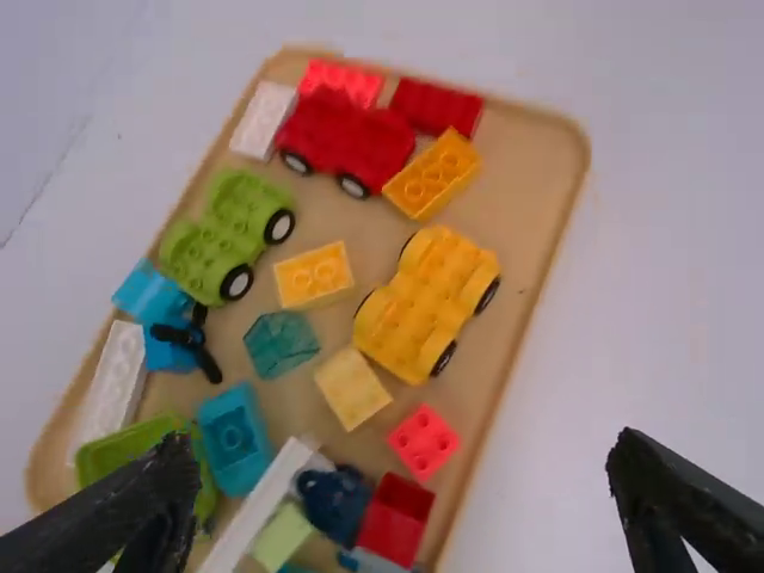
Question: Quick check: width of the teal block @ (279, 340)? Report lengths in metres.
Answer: 0.042 metres

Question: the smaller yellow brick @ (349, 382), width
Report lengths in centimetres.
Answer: 3.2 centimetres

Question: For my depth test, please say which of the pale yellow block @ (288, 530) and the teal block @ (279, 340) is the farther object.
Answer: the teal block

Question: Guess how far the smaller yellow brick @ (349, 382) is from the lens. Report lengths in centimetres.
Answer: 28.4 centimetres

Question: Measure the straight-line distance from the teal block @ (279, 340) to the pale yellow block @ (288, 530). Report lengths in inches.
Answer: 4.2 inches

